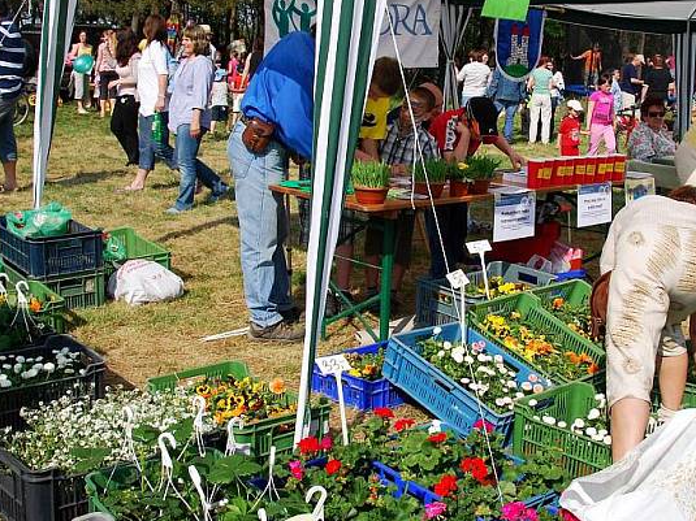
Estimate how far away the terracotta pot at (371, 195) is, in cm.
459.8
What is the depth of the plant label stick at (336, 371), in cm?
318.0
